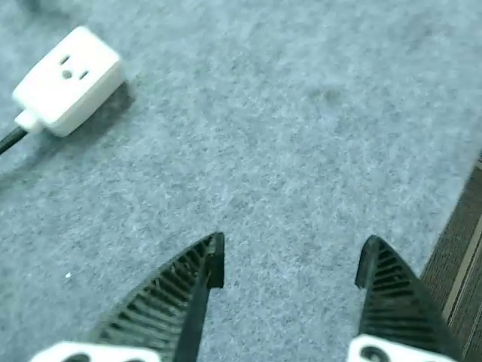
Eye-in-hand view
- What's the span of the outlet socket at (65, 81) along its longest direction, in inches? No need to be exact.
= 2
